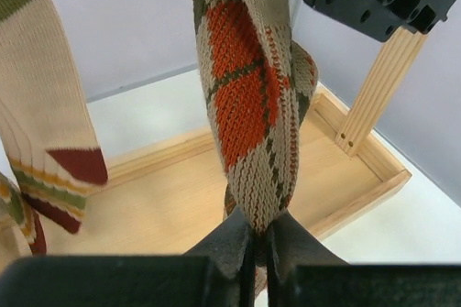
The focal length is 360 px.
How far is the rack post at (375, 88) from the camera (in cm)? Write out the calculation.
True span ≈ 4.9 cm
Edge pixels: (364, 81), (391, 97)
Apparent span = √((391 - 364)² + (97 - 81)²) = 31 px
Distance from the camera = focal length × true span / apparent span = 360 × 4.9 / 31 = 56.9 cm
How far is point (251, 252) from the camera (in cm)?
8.6
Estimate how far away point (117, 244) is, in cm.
47.1
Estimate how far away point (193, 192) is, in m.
0.542
